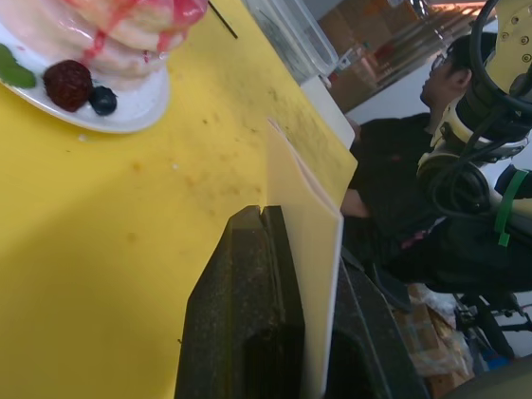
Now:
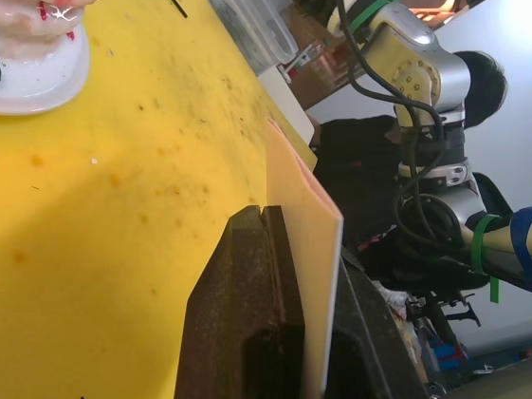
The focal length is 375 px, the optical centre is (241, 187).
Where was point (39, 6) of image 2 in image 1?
[144, 53]
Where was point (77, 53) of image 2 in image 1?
[161, 82]
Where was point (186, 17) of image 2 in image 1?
[236, 38]
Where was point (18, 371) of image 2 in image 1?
[139, 313]
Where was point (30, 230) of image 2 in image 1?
[138, 217]
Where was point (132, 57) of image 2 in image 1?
[196, 79]
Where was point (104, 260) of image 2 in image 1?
[187, 242]
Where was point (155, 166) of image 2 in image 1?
[219, 170]
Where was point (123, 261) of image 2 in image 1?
[200, 244]
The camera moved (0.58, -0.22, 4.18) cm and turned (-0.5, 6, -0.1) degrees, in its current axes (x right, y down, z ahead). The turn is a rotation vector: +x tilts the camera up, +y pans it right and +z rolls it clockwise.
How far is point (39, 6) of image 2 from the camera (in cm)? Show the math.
Same point in image 1: (144, 53)
Lens distortion: small
Corrected for the turn = (144, 53) rotated by (0.5, -6, 0.1) degrees = (101, 45)
Disparity in x = 101 − 39 = 62 px
Pixels from centre = 101 − 241 = -140 px
Depth = (focal length × move right − pixels from centre × move ahead) ÷ disparity = (375 × 0.58 − (-140) × 4.18) ÷ 62 = (217.5 − (-585.2)) ÷ 62 = 802.7 ÷ 62 = 12.9 cm
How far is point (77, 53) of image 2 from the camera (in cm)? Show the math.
Same point in image 1: (161, 82)
Lens distortion: small
Corrected for the turn = (161, 82) rotated by (0.5, -6, 0.1) degrees = (119, 75)
Disparity in x = 119 − 77 = 42 px
Pixels from centre = 119 − 241 = -122 px
Depth = (focal length × move right − pixels from centre × move ahead) ÷ disparity = (375 × 0.58 − (-122) × 4.18) ÷ 42 = (217.5 − (-509.96)) ÷ 42 = 727.46 ÷ 42 = 17.3 cm
